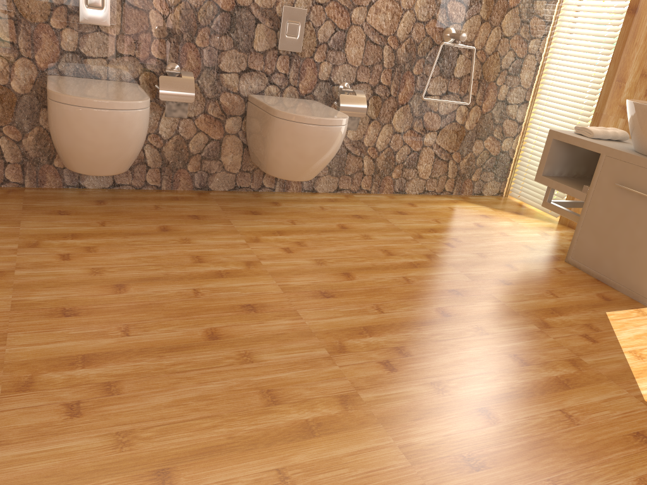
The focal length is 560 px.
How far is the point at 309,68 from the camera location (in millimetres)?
2815

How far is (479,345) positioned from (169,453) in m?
1.05

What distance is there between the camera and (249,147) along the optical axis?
2.81m

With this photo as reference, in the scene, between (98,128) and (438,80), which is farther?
(438,80)

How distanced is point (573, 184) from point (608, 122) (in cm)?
57

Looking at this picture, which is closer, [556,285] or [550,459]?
[550,459]

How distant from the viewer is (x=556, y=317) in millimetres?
2104

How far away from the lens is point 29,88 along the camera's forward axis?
7.72 ft

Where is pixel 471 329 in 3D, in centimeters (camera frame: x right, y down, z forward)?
(50, 30, 191)

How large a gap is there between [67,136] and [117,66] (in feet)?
1.74

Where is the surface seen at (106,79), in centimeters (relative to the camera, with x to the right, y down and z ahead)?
(-95, -72, 246)

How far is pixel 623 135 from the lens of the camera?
271cm

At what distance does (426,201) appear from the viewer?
332 centimetres

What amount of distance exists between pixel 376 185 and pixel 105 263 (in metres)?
1.73

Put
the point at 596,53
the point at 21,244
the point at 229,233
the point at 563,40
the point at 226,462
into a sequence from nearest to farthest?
the point at 226,462, the point at 21,244, the point at 229,233, the point at 596,53, the point at 563,40

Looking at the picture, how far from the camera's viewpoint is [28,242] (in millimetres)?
2013

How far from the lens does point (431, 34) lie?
9.90 ft

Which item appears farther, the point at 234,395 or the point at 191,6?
the point at 191,6

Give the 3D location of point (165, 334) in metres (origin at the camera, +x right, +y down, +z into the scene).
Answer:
(-0.45, 0.26, 1.60)

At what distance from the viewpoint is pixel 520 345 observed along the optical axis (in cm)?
186

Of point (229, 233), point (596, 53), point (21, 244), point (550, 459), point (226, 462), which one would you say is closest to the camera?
point (226, 462)

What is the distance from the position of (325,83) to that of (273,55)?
1.03 feet

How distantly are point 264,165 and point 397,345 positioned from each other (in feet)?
4.13
